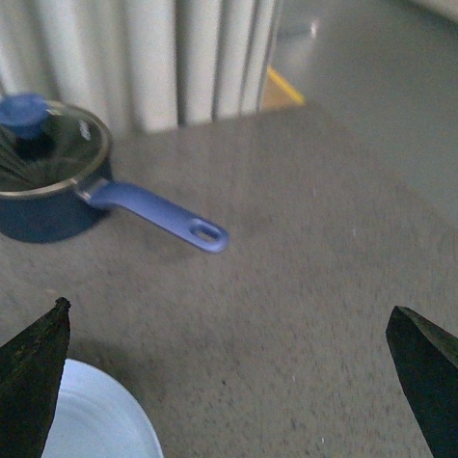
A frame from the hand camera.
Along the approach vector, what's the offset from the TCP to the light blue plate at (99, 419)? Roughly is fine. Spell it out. one hundred seventeen millimetres
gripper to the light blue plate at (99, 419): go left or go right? left
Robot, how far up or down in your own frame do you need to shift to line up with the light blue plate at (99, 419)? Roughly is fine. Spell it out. two hundred twenty-one millimetres down
